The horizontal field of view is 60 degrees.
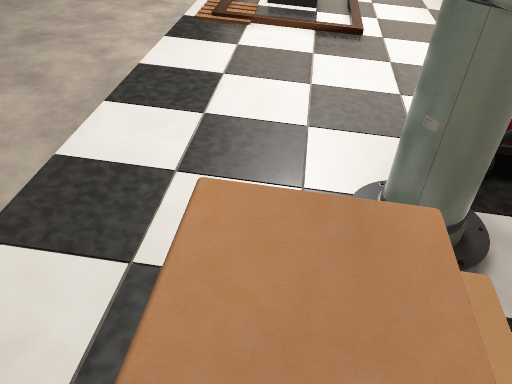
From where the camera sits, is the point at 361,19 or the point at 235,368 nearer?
the point at 235,368

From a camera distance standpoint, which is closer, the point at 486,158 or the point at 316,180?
the point at 486,158

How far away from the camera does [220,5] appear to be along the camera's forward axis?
3456 millimetres

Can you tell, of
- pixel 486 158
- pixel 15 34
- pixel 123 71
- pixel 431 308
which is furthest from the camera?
pixel 15 34

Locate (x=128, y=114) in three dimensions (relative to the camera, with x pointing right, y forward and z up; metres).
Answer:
(-0.594, 2.076, 0.361)

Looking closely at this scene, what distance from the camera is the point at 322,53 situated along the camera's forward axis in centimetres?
291.4

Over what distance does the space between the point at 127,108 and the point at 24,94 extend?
529 mm

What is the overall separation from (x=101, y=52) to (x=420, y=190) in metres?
2.126

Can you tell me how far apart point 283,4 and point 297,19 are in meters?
0.589

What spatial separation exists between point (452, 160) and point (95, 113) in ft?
5.092

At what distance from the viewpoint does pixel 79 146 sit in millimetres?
1832

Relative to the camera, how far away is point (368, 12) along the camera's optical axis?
12.450 ft

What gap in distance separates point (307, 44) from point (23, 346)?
2550mm

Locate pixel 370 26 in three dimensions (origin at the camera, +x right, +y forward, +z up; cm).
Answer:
(89.2, 347.4, 128.9)

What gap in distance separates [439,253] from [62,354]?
0.929m

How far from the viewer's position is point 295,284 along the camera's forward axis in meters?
0.536

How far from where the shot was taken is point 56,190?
5.232 ft

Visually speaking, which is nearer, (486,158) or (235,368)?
(235,368)

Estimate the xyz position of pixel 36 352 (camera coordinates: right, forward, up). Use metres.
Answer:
(-0.537, 1.092, -0.393)

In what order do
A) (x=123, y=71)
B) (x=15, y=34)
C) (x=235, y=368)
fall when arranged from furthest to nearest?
1. (x=15, y=34)
2. (x=123, y=71)
3. (x=235, y=368)

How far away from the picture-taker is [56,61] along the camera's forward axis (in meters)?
2.525

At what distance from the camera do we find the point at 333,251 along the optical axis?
58.6cm

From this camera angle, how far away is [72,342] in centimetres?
112.0
